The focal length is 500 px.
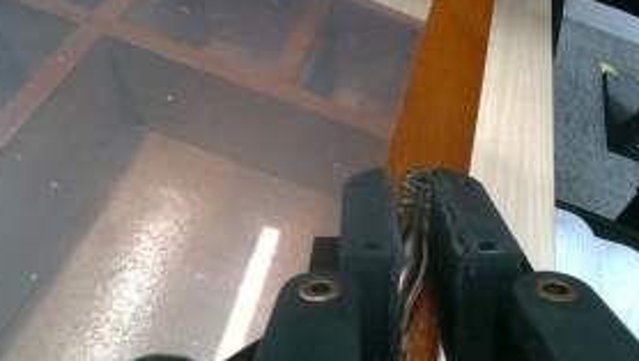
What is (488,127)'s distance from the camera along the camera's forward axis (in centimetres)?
26.4

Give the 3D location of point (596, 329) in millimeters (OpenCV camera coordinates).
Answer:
(35, 19, 60)

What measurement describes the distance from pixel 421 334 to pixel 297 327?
0.123 feet

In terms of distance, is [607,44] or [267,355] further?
[607,44]

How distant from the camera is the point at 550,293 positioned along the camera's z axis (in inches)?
2.74

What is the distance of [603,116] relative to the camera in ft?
4.559

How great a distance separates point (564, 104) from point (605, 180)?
258mm

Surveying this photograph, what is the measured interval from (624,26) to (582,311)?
75.40 inches

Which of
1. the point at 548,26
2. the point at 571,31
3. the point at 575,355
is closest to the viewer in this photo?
the point at 575,355

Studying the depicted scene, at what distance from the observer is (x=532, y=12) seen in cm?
33.3

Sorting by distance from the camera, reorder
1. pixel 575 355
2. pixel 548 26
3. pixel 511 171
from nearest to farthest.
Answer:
1. pixel 575 355
2. pixel 511 171
3. pixel 548 26

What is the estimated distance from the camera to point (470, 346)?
7.8cm

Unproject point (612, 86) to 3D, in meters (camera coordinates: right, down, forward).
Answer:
(0.898, -0.289, 1.451)

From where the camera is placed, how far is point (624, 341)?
0.058 m

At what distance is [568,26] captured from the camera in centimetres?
160.0

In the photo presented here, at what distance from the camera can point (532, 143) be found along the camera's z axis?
265mm

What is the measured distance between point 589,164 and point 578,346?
139.9 cm

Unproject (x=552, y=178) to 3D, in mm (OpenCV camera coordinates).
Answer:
(124, -1, 255)

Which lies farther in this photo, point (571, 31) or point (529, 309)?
point (571, 31)

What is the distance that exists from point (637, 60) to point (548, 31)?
1.573 metres

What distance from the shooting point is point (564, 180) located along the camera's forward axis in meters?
1.226

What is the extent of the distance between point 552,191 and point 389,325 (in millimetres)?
203

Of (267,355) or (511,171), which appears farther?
(511,171)
